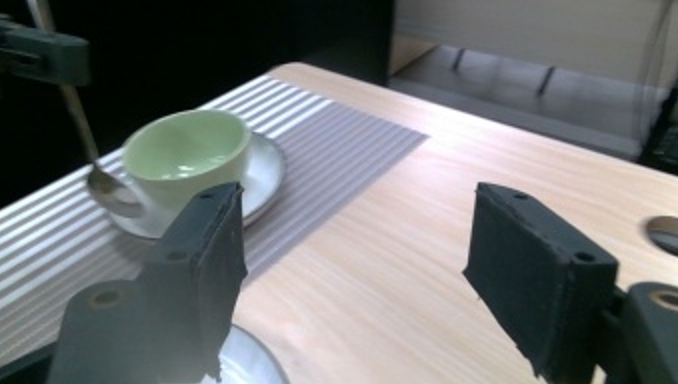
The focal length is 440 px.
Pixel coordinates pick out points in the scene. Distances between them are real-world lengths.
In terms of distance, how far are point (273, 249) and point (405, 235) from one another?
119 mm

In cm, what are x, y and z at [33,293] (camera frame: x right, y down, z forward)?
(-27.2, 9.0, 37.2)

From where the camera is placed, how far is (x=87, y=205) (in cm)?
46.1

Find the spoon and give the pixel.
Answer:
(67,99)

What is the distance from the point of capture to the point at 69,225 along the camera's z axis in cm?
43.8

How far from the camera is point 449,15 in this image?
1.648m

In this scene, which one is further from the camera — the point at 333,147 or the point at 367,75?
the point at 367,75

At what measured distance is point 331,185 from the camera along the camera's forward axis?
0.455m

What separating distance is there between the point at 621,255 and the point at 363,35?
1.326m

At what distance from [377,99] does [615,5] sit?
1.098 metres

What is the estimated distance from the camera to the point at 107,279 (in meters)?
0.377

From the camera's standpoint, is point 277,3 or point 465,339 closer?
point 465,339

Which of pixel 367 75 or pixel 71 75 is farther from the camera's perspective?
pixel 367 75

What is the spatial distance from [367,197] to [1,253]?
36.8cm

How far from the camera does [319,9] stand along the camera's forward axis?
1590 millimetres

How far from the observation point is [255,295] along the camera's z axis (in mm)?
354

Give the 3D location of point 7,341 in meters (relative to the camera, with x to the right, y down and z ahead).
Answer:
(-0.267, 0.120, 0.335)

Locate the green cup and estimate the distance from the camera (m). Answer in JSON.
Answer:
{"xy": [185, 157], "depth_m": 0.457}

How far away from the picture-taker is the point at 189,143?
0.456m
